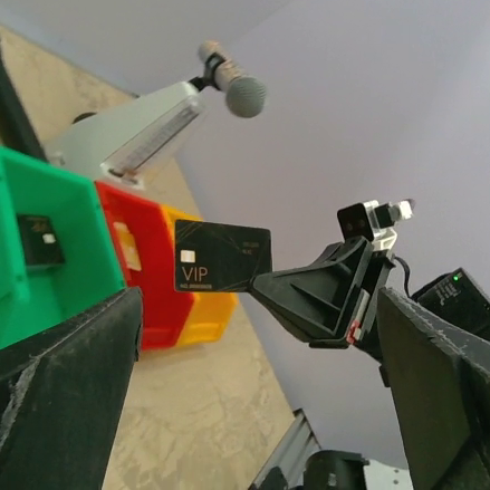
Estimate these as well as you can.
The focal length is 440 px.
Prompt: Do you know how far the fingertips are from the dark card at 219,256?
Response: 18.9 cm

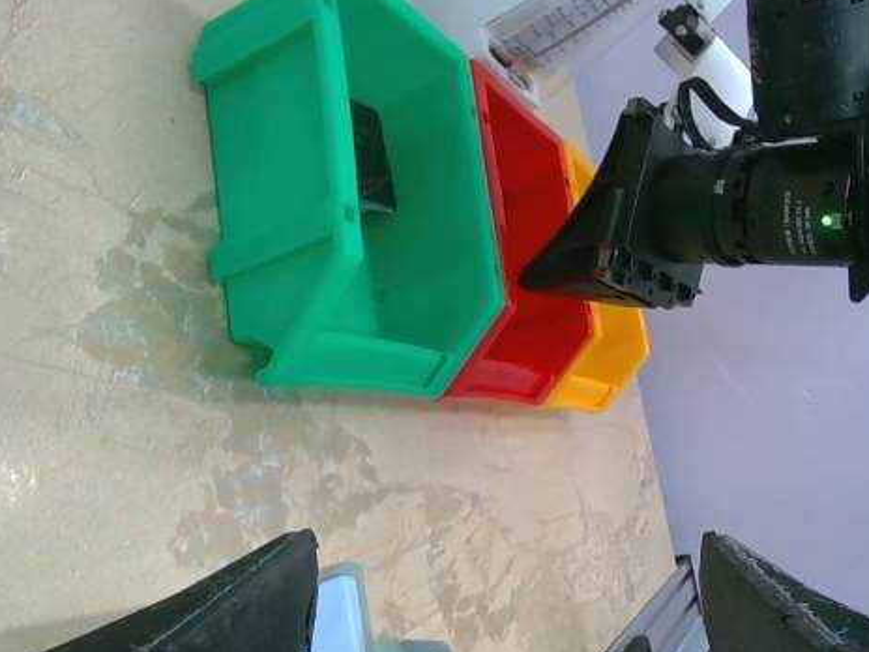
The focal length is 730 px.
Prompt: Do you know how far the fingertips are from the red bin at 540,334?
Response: 35.4 cm

